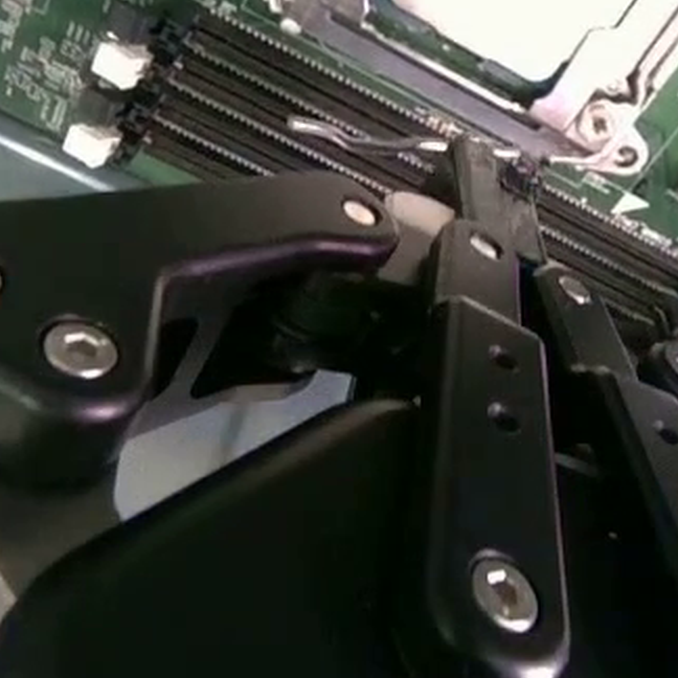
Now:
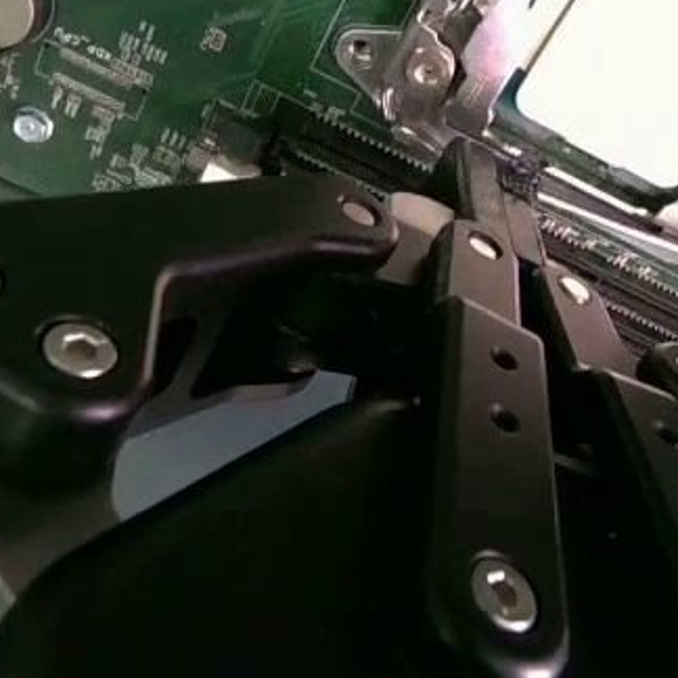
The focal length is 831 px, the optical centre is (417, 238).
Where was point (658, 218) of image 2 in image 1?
[532, 114]
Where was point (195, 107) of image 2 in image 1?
[97, 1]
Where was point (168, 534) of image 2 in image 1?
on the gripper
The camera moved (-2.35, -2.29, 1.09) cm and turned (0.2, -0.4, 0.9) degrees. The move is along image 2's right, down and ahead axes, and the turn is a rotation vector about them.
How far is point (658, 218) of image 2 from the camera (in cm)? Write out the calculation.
Match in image 1: (532, 114)
Lens distortion: small
With the camera's turn undone = (532, 114) rotated by (-0.2, 0.4, -0.9) degrees = (536, 115)
Parallax in x = 536 - 658 = -122 px
Pixels from centre = 536 - 417 = 119 px
Depth = (focal length * move right - pixels from centre * move ahead) / parallax = (831 * (-2.35) - 119 * 1.09) / (-122) = (-1952.85 - 129.71) / (-122) = -2082.56 / (-122) = 17.1 cm
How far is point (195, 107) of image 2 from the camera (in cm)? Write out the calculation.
Match in image 1: (97, 1)
Lens distortion: small
With the camera's turn undone = (97, 1) rotated by (-0.2, 0.4, -0.9) degrees = (100, 10)
Parallax in y = 10 - 107 = -97 px
Pixels from centre = 10 - 238 = -228 px
Depth = (focal length * move down - pixels from centre * move ahead) / parallax = (831 * (-2.29) - (-228) * 1.09) / (-97) = (-1902.99 - (-248.52)) / (-97) = -1654.47 / (-97) = 17.1 cm
